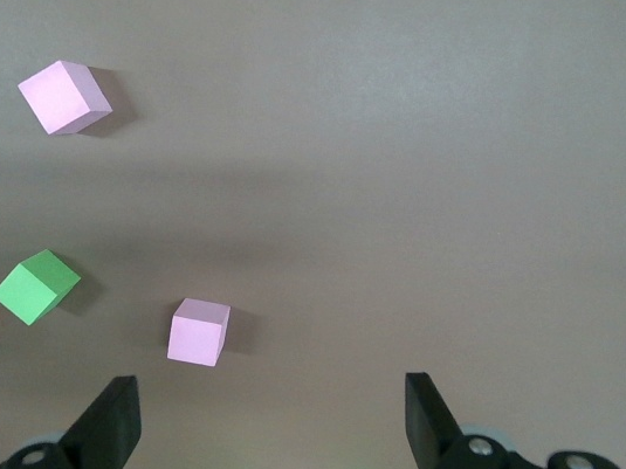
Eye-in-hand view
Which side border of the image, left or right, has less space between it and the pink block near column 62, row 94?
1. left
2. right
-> 1. left
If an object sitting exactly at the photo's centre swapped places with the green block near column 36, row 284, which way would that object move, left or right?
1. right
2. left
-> 2. left
